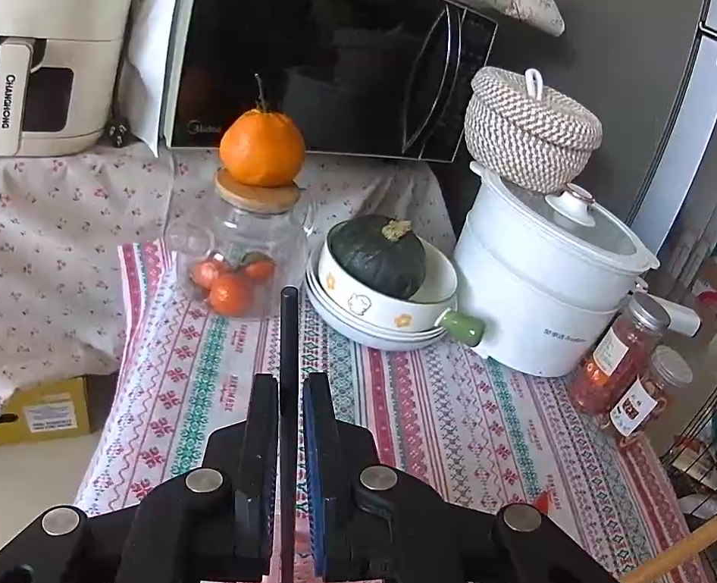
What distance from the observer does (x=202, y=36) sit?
15.89 inches

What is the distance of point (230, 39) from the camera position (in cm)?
42.3

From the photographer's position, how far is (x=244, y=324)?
0.462m

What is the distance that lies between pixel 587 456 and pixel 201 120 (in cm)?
56.5

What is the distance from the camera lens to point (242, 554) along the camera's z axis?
0.066 meters

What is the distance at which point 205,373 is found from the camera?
391 mm

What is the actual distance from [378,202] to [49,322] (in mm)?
534

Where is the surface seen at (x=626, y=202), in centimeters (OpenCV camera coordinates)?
(45.0, -13.9, 67.2)

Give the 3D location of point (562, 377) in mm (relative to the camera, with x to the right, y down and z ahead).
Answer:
(269, 112, 561)

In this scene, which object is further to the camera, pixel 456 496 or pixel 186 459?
pixel 456 496

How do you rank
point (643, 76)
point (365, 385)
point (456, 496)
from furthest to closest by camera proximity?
point (643, 76) → point (365, 385) → point (456, 496)

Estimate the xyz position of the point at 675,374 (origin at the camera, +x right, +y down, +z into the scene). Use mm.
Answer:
(347, 92, 414)

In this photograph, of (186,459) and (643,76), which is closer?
(186,459)

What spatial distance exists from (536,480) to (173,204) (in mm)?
525

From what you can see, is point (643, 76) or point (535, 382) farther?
point (643, 76)

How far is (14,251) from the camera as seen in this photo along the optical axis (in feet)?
1.491

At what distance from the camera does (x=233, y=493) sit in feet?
0.249

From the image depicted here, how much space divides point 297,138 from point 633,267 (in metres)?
0.376

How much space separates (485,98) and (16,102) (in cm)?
49.6

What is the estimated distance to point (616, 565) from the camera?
33.8 cm

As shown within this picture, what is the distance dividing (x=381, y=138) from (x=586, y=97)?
1.283 ft

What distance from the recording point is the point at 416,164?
0.771 meters

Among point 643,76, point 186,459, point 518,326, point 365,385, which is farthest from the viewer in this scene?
point 643,76
